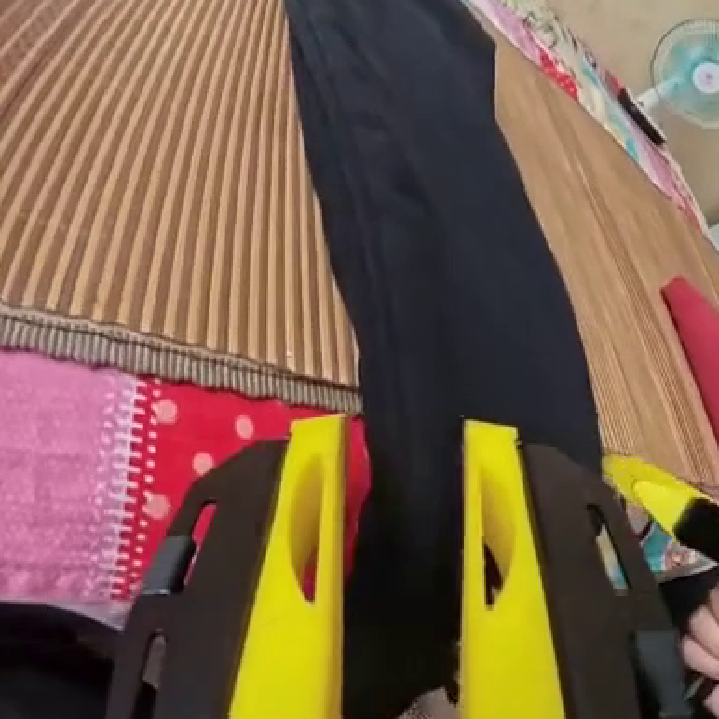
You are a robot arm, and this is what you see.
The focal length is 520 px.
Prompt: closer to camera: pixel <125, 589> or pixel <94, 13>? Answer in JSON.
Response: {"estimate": "pixel <125, 589>"}

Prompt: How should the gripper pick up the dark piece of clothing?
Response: Pinch the fabric gently

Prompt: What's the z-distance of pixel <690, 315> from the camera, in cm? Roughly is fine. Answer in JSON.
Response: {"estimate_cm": 76}

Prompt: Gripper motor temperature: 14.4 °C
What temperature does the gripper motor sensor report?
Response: The gripper motor temperature is 14.4 °C.

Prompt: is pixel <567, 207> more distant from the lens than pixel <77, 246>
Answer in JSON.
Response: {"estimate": true}

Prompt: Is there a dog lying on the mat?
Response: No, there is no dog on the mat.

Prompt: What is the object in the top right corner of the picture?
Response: Fan

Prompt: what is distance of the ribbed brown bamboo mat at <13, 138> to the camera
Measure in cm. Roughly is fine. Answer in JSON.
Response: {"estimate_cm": 22}

